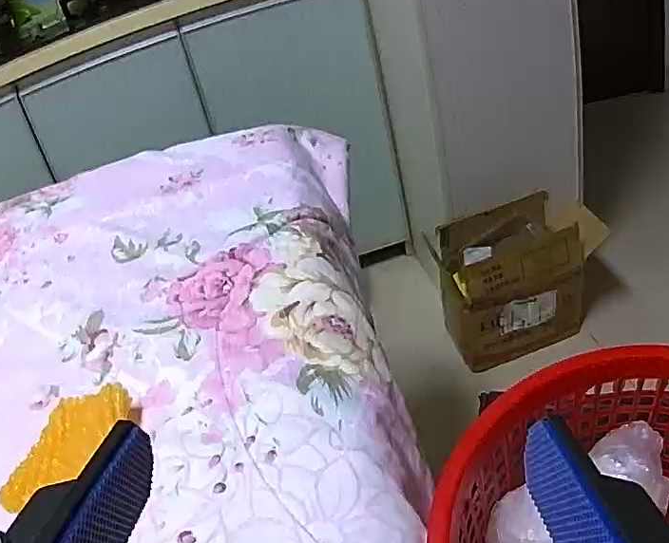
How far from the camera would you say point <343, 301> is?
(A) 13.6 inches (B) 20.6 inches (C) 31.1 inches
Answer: A
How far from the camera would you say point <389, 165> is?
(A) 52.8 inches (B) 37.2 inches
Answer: A
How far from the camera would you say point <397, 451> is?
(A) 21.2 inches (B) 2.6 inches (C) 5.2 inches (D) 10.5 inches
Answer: D
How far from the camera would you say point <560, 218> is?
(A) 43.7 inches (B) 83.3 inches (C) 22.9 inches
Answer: A
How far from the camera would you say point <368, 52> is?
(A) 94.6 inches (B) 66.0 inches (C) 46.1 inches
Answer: C
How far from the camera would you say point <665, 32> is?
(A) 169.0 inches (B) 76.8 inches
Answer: B
